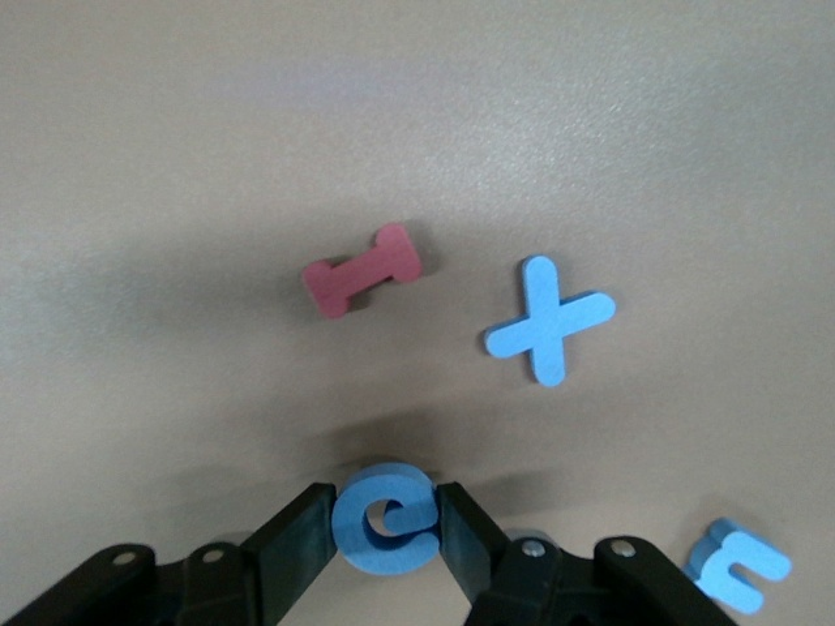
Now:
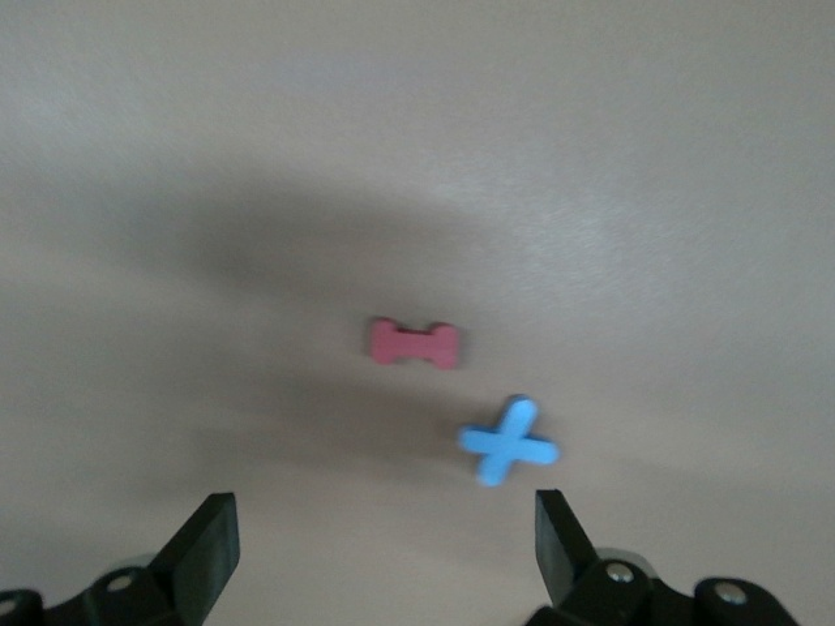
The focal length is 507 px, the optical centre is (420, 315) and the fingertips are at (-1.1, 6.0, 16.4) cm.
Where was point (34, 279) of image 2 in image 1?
out of view
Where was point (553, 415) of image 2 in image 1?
[579, 258]
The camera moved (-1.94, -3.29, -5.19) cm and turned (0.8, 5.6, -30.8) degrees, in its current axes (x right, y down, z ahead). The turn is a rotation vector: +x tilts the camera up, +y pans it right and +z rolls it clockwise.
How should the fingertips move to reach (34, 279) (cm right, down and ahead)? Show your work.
Same point in image 1: out of view, so can't triangulate
Estimated depth ≈ 19.8 cm
Right of the camera ≈ -15.3 cm
Down from the camera ≈ -1.4 cm
From the fingertips = (right, down, depth) - fingertips = (-15.3, -1.4, 19.8) - (-1.1, 6.0, 16.4) = (-14.2, -7.4, 3.4) cm
Between the fingers? no
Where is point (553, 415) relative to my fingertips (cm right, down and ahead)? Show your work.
Same point in image 1: (579, 258)
Lens distortion: small
With the camera's turn undone = (579, 258) rotated by (-0.8, -5.6, 30.8) degrees = (533, 340)
Shift in y = 340 - 415 = -75 px
Pixels from centre = 340 - 315 = 25 px
Depth = (focal length × move down - pixels from centre × move ahead) / shift = (507 × (-3.29) - 25 × (-5.19)) / (-75) = (-1668.03 - (-129.75)) / (-75) = -1538.28 / (-75) = 20.5 cm
Right of the camera = (x - centre x) × depth / focal length = (553 - 420) × 20.5 / 507 = 5.4 cm
Down from the camera = (y - centre y) × depth / focal length = (415 - 315) × 20.5 / 507 = 4.0 cm
From the fingertips = (right, down, depth) - fingertips = (5.4, 4.0, 20.5) - (-1.1, 6.0, 16.4) = (6.5, -2.0, 4.1) cm
Between the fingers? no
